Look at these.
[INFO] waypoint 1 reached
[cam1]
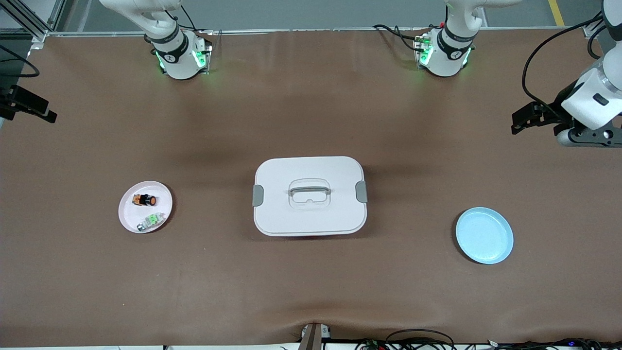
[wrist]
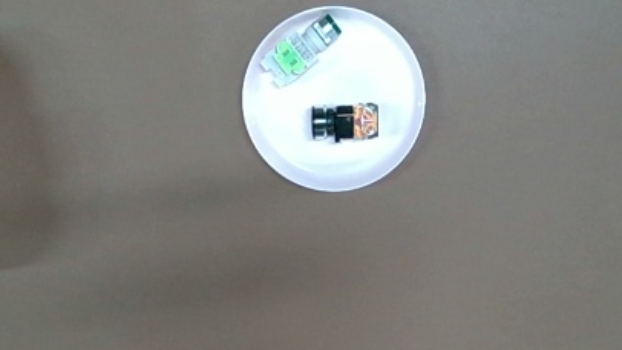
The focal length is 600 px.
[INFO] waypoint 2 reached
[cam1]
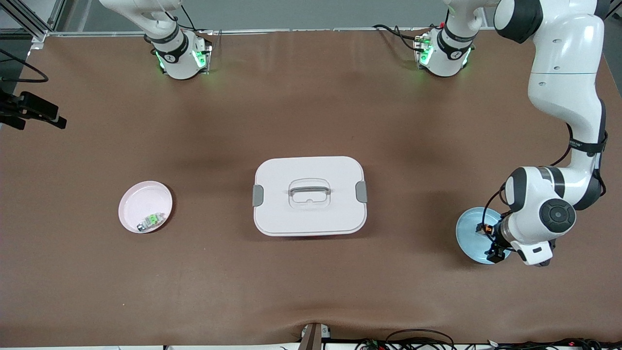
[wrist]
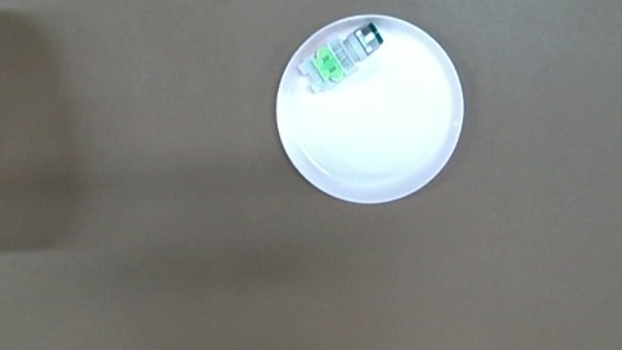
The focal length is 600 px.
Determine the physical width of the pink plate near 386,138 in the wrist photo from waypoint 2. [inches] 7.3
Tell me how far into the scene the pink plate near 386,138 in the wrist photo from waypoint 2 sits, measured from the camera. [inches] 23.7
